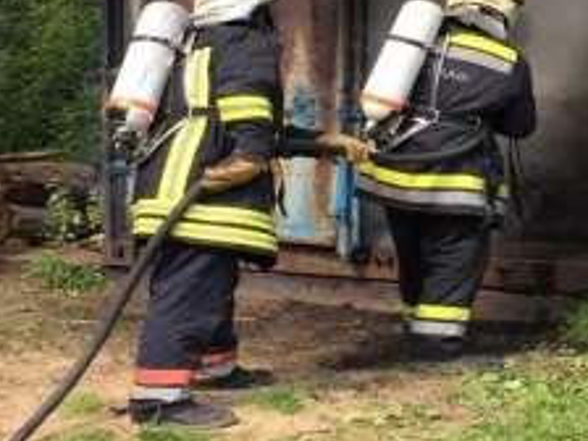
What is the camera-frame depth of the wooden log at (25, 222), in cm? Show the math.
Edges: (27, 206), (28, 244)
Real size across the view ≈ 22.7 cm
Size in pixels = √((28 - 27)² + (244 - 206)²) = 38 px
Focal length ≈ 1490 px
Distance from the camera = focal length × real size / size in pixels = 1490 × 22.7 / 38 = 890.1 cm
